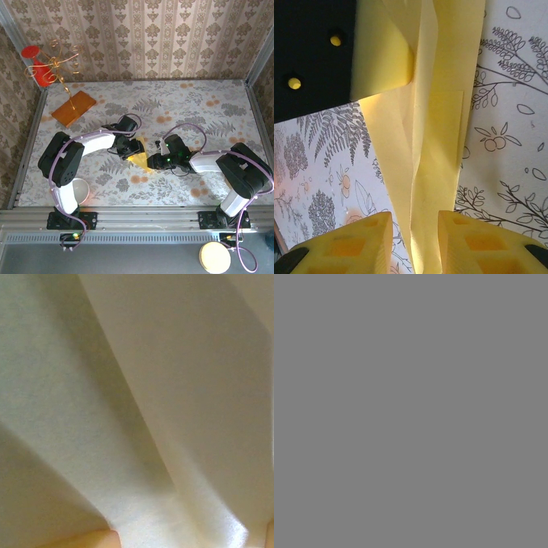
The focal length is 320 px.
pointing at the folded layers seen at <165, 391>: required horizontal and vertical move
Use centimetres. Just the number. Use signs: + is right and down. -1, -5
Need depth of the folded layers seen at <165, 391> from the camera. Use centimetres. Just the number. 8
